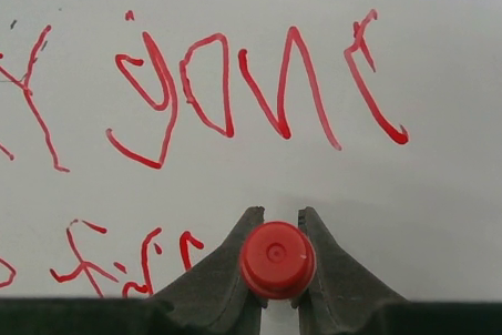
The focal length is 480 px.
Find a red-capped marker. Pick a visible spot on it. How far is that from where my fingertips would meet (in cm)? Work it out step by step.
Where the fingertips would meet: at (261, 214), depth ≈ 14.9 cm
Red-capped marker: at (276, 260), depth ≈ 9.8 cm
Ahead = object depth - fingertip depth = 9.8 - 14.9 = -5.1 cm
Right of the fingertips ≈ 0.6 cm
Down from the fingertips ≈ 0.3 cm
Straight-line distance = √(ahead² + right² + down²) = √((-5.1)² + 0.6² + 0.3²) = 5.1 cm
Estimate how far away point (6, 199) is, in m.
0.203
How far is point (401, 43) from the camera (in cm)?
14.4
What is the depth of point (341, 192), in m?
0.166
